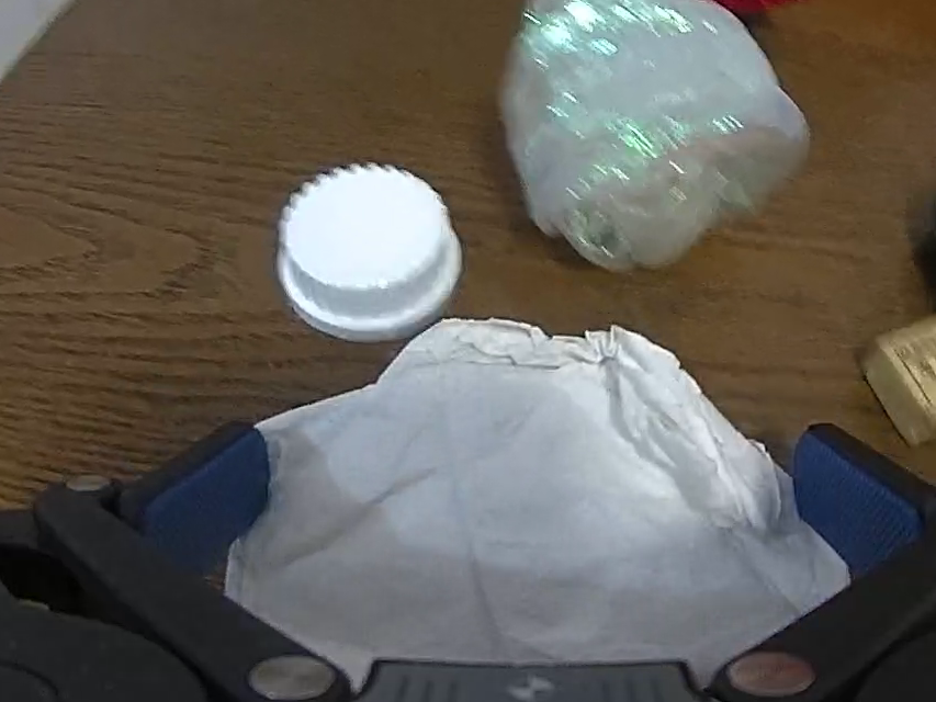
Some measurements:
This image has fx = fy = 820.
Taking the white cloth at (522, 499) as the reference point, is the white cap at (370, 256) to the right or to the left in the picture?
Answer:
left
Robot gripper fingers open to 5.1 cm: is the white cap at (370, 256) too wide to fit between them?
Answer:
no
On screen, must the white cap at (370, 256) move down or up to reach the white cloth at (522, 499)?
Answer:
down
